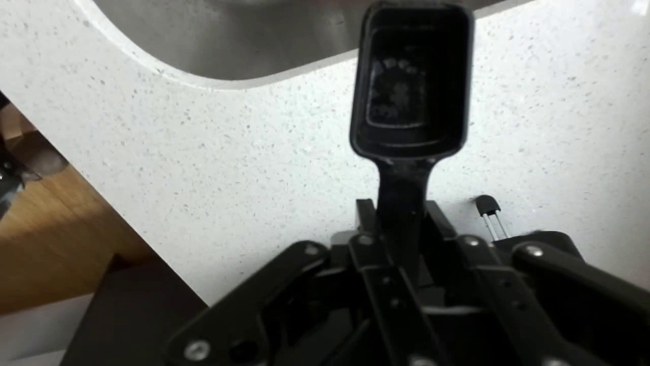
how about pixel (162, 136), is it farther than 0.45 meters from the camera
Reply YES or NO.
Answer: NO
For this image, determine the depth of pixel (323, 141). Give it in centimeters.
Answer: approximately 32.9 centimeters
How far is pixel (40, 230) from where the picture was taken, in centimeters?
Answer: approximately 175.0 centimeters
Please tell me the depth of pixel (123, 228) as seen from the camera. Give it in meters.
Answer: approximately 1.749 meters
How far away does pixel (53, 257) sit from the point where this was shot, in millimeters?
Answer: approximately 1879 millimeters
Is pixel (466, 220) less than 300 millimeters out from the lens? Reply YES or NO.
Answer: NO
